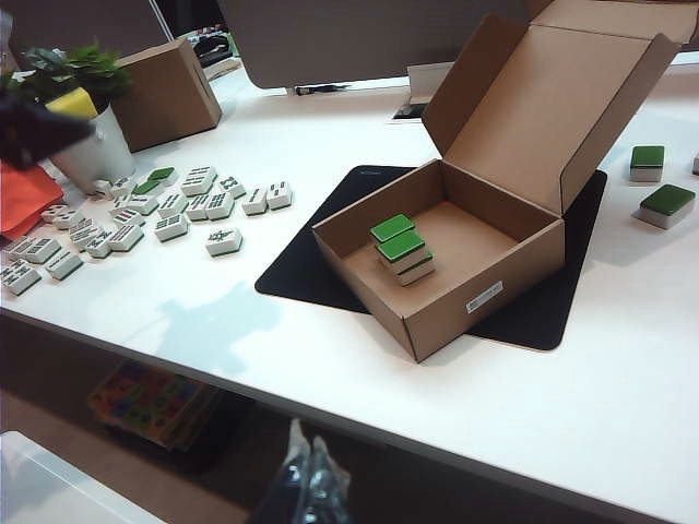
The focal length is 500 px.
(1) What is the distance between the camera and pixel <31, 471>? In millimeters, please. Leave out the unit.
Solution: 503
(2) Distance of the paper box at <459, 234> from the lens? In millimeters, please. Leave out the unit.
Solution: 588
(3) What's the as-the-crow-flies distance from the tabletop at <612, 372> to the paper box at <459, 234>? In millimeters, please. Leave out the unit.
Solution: 235
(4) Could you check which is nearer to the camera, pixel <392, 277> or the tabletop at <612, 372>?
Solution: tabletop at <612, 372>
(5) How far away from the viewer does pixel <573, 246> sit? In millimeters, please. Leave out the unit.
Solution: 526
